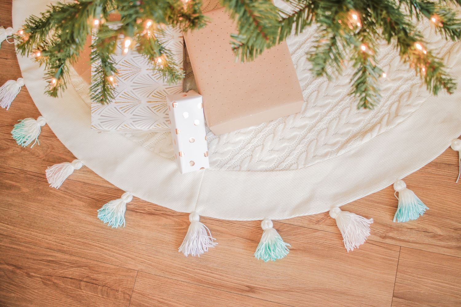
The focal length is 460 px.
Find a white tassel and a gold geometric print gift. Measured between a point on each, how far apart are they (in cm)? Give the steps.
White tassel: pixel (196, 238), depth ≈ 112.8 cm
Gold geometric print gift: pixel (139, 93), depth ≈ 113.7 cm
Gap in the image plane ≈ 38.7 cm
Depth gap = 113.7 − 112.8 = 0.9 cm
Straight-line distance = √(gap in the image plane² + depth gap²) = √(38.7² + 0.9²) = 38.7 cm
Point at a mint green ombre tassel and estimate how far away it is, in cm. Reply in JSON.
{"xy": [270, 244], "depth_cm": 111.1}
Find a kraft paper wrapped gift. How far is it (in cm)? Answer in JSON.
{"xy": [239, 79], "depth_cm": 108.5}
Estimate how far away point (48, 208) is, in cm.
120.1
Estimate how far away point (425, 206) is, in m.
1.118
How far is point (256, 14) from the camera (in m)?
0.717
